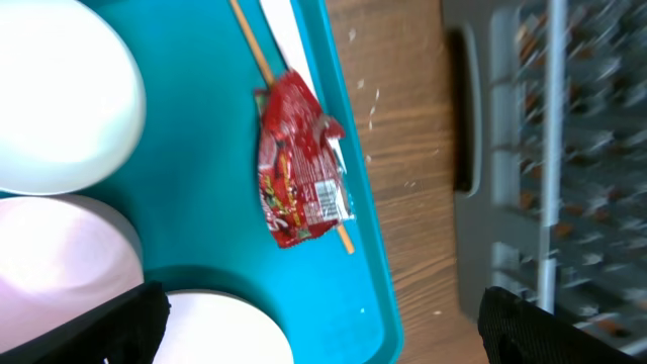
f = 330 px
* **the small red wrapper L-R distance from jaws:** 2 cm left
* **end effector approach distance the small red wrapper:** 16 cm
